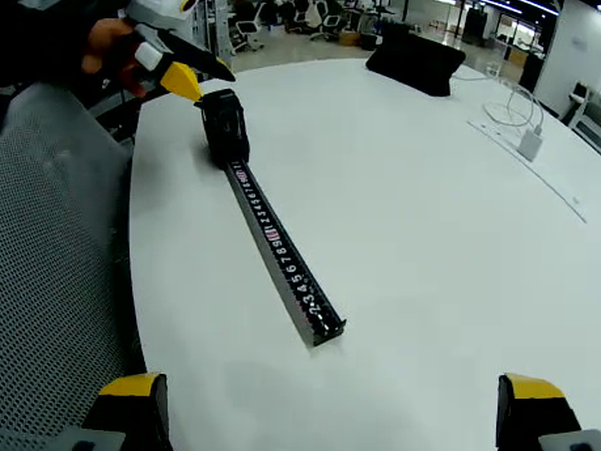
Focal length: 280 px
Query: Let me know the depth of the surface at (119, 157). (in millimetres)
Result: 354 mm or so.
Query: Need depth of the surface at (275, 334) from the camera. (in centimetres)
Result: It's about 19.1 cm away.
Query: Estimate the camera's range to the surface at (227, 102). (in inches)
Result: Close to 11.5 in.
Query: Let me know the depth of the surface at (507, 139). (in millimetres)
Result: Its depth is about 413 mm.
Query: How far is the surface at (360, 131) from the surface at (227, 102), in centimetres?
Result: I'd say 19.7 cm.
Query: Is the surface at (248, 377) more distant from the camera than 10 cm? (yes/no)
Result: Yes
